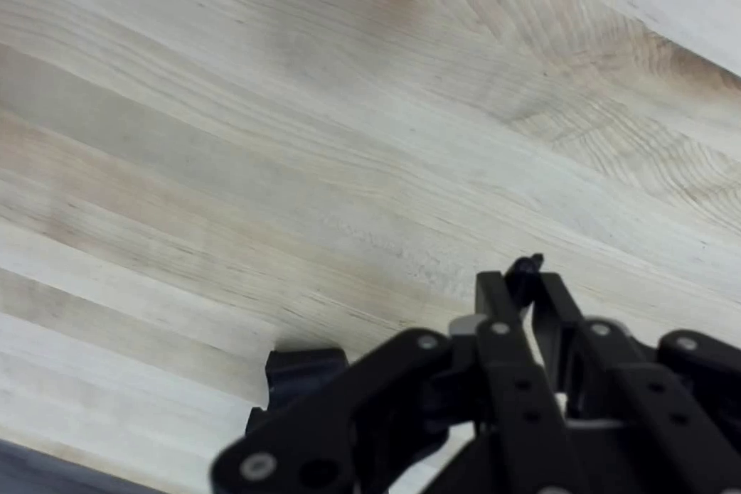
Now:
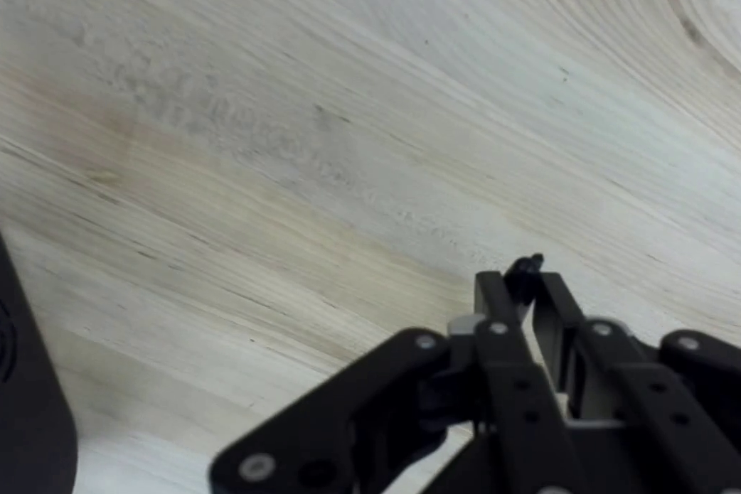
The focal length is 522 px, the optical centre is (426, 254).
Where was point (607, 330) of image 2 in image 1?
on the gripper
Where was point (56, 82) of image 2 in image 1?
[383, 278]
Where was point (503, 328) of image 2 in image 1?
on the gripper
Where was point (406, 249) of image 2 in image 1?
hidden
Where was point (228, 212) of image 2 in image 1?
hidden
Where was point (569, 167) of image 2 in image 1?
[707, 297]
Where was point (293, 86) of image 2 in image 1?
hidden
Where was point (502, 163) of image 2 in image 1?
[661, 298]
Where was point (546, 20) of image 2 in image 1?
[691, 217]
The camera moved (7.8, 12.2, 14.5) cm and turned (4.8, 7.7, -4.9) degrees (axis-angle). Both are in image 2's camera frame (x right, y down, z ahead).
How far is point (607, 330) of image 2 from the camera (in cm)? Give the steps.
Same point in image 1: it moves with the camera, so can't triangulate
Estimated depth ≈ 12.7 cm
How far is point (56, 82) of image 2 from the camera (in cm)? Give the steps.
Same point in image 1: (383, 278)
Lens distortion: small
Without the rotation = (383, 278) rotated by (-4.8, -7.7, 4.9) degrees = (307, 316)
Disparity in x = 307 - 56 = 251 px
Pixels from centre = 307 - 426 = -119 px
Depth = (focal length * move right - pixels from centre * move ahead) / disparity = (522 * 7.8 - (-119) * 14.5) / 251 = (4071.6 - (-1725.5)) / 251 = 5797.1 / 251 = 23.1 cm
